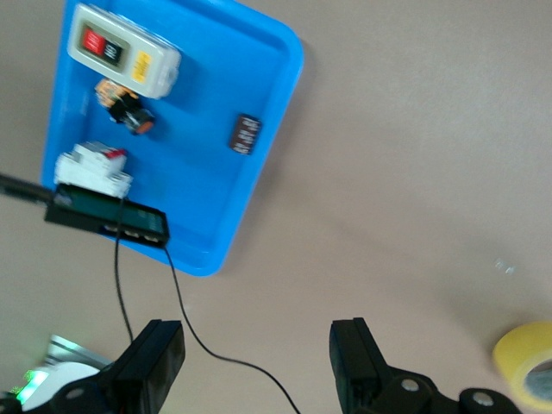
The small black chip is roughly 2.8 cm across.
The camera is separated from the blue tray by 44.4 cm.
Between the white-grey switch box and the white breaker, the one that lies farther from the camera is the white breaker.
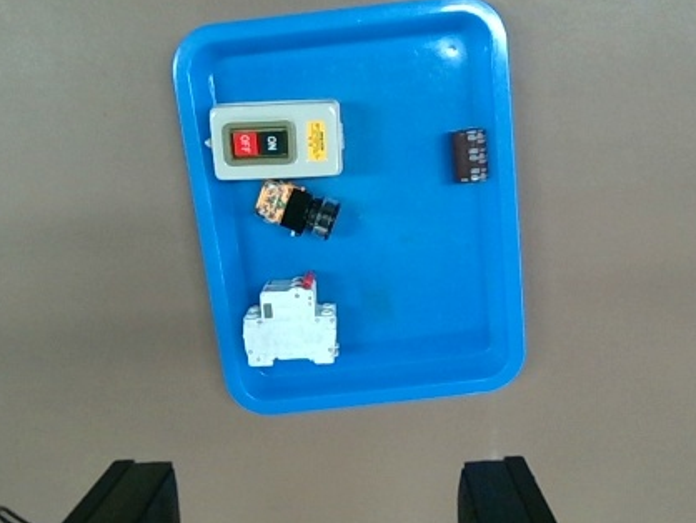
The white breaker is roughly 7.9 cm across.
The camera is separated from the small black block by 52.2 cm.
